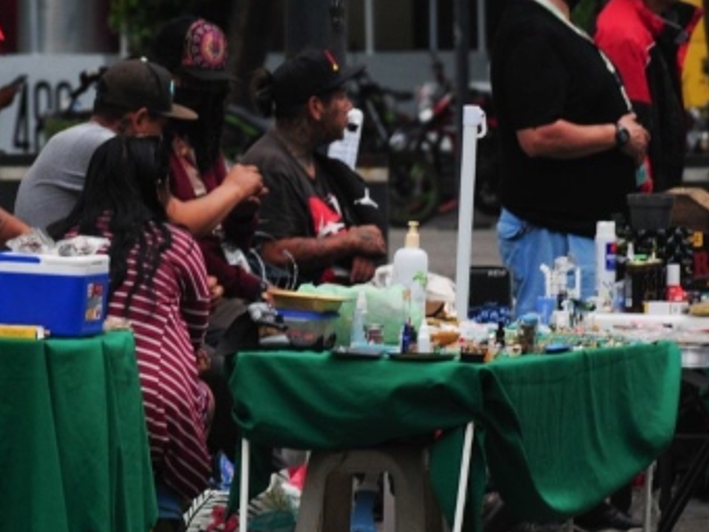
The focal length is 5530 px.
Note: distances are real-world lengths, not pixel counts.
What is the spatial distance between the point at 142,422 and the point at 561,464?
2221 millimetres

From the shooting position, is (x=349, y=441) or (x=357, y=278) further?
(x=357, y=278)

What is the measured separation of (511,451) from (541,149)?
411 centimetres

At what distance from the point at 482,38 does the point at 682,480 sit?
4029 centimetres

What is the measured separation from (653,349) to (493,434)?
138cm

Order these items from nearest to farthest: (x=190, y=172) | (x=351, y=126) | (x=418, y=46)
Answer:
(x=190, y=172) → (x=351, y=126) → (x=418, y=46)

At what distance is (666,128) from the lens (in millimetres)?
19285

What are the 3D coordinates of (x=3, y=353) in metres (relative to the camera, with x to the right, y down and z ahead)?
(-0.77, 0.19, 12.06)

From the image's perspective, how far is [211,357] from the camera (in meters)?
16.7

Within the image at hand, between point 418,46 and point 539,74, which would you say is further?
point 418,46

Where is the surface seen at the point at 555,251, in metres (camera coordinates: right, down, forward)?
(0.66, -0.05, 18.25)

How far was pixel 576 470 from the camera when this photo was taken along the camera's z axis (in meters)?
14.7

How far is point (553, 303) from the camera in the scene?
1580 centimetres

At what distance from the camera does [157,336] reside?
14710 mm

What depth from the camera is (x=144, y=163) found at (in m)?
14.9

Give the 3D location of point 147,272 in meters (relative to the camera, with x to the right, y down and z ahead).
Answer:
(-0.55, 0.02, 14.69)

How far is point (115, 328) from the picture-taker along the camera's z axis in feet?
41.9

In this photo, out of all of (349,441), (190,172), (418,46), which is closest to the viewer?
(349,441)

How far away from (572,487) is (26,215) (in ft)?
8.67

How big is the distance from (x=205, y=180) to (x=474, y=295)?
5.66ft

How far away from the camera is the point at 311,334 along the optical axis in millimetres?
14648

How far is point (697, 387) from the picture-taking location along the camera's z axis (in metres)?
16.7

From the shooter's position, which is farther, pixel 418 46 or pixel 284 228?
pixel 418 46
